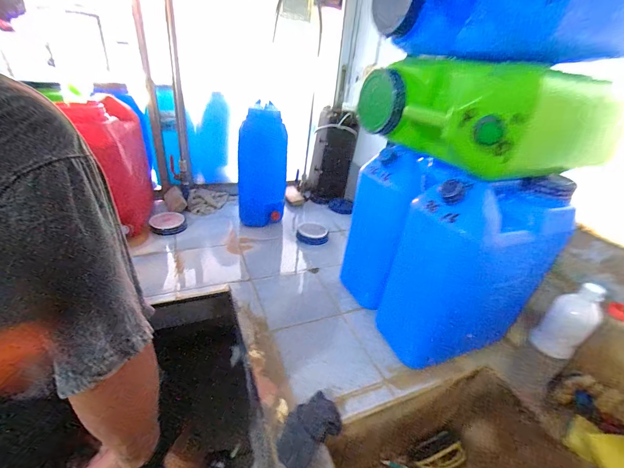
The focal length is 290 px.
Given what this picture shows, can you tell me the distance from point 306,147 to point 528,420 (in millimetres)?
1096

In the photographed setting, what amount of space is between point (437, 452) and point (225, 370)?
2.261ft

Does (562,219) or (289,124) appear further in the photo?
(289,124)

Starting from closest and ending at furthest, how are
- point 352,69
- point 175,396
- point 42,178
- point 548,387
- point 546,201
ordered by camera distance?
point 42,178, point 546,201, point 548,387, point 175,396, point 352,69

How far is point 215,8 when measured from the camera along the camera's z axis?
1012 mm

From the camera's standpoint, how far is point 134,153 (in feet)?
2.987

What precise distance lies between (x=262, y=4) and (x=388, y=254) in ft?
3.393

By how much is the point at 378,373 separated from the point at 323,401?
0.505 ft

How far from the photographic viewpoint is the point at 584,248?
65.8 cm

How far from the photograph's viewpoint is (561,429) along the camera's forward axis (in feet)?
1.932

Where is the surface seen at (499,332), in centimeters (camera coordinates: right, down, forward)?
(45.1, 23.7, 70.6)

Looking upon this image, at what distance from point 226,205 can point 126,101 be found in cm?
52.2

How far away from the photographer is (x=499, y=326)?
0.681m

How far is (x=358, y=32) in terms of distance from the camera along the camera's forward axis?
114.1 cm

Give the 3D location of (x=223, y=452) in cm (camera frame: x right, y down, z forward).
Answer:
(-31.9, 79.0, 106.3)

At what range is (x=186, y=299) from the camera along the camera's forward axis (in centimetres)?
80.4

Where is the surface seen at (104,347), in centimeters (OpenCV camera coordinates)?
(-19.1, 10.4, 27.1)

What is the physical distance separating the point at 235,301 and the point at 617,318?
2.685ft

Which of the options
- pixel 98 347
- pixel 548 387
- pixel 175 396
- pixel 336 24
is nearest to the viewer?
pixel 98 347

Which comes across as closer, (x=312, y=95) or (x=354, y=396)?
(x=354, y=396)

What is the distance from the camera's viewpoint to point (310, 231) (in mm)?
1084

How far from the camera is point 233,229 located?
3.565ft

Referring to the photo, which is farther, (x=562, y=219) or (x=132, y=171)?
(x=132, y=171)
